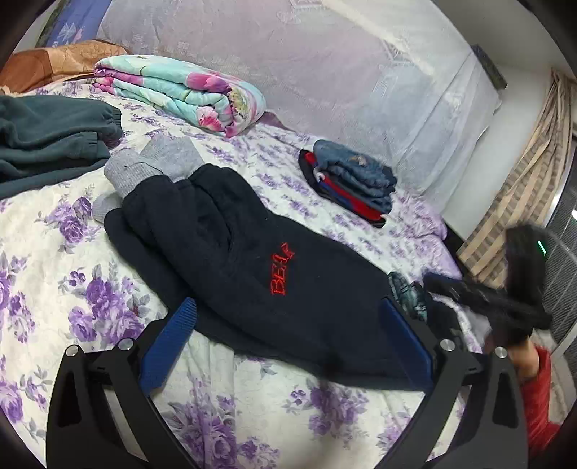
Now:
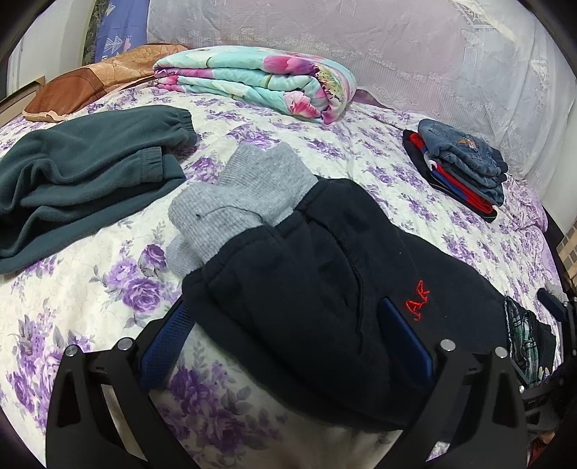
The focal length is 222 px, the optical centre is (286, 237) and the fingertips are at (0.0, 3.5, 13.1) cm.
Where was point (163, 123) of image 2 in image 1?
[101, 115]
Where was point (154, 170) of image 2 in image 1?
[91, 148]
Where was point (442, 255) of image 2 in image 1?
[313, 234]
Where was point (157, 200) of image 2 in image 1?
[89, 172]
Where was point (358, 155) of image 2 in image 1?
[250, 164]
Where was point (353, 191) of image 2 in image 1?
[233, 175]
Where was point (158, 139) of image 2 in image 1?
[96, 126]
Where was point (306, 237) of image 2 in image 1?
[191, 193]
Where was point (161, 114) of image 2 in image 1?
[100, 107]
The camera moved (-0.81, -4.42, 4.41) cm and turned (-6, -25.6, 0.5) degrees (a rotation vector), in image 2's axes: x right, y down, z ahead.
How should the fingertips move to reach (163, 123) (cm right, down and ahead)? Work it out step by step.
Same point in image 1: (101, 115)
Lens distortion: too large to triangulate
Estimated depth ≈ 16.2 cm
Right of the camera ≈ -11.3 cm
Down from the camera ≈ -10.5 cm
Offset = (right, down, depth) - fingertips = (-11.3, -10.5, 16.2) - (0.0, 3.5, 13.1) = (-11.3, -14.0, 3.1) cm
If I closed now, would that point be between the fingertips? no
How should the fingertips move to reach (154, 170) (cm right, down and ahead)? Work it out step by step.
Same point in image 1: (91, 148)
Lens distortion: too large to triangulate
Estimated depth ≈ 13.6 cm
Right of the camera ≈ -9.6 cm
Down from the camera ≈ -4.9 cm
Offset = (right, down, depth) - fingertips = (-9.6, -4.9, 13.6) - (0.0, 3.5, 13.1) = (-9.6, -8.4, 0.5) cm
If I closed now, would that point be between the fingertips? no
